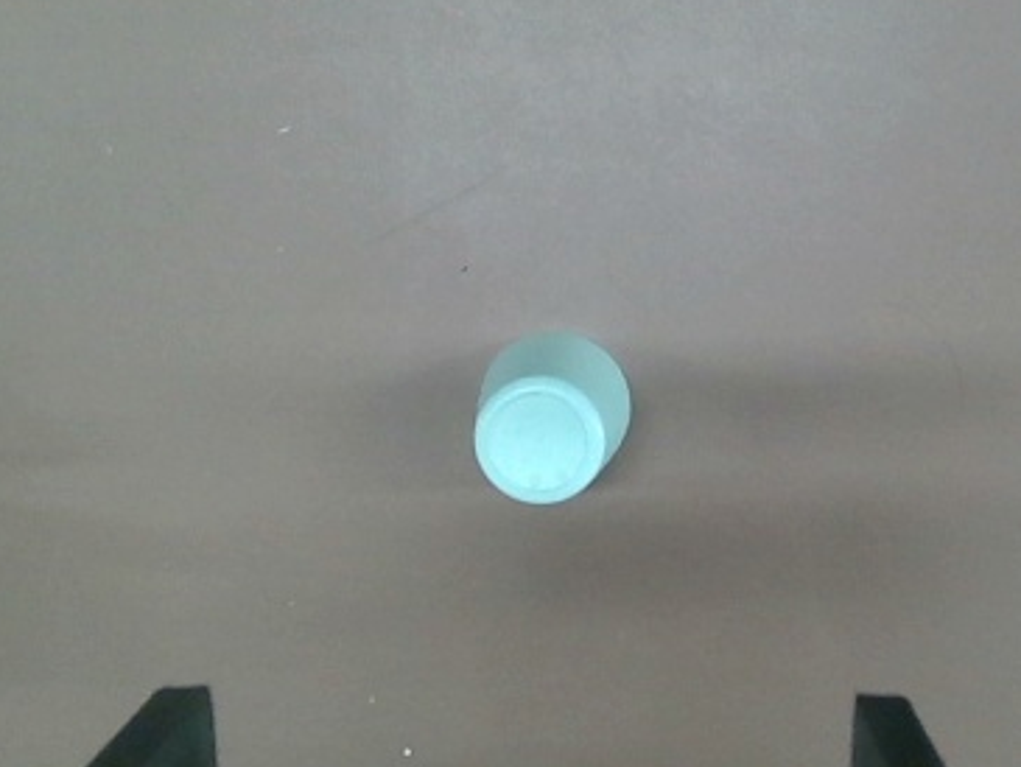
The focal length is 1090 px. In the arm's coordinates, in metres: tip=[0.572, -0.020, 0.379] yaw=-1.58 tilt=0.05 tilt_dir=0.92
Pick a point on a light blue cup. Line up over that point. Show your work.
Light blue cup: pixel (549, 426)
Going straight down, the gripper lands at: (615, 385)
Error right in the picture ≈ -0.027 m
Error up in the picture ≈ -0.008 m
Picture right, in the arm's axes = (cos(yaw), sin(yaw)) = (cos(-1.58), sin(-1.58)) = (-0.009, -1.000)
Picture up, in the arm's axes = (-sin(yaw), cos(yaw)) = (1.000, -0.009)
Move = error right · picture right + error up · picture up = -0.027 · (-0.009, -1.000) + (-0.008) · (1.000, -0.009) = (-0.008, 0.027) m
Target = tip + move = (0.572, -0.020) + (-0.008, 0.027) = (0.564, 0.007) m
Distance to move = √((-0.008)² + 0.027²) = 0.028 m
Already lined up (within 0.02 m)? 0.028 ≥ 0.02, so no
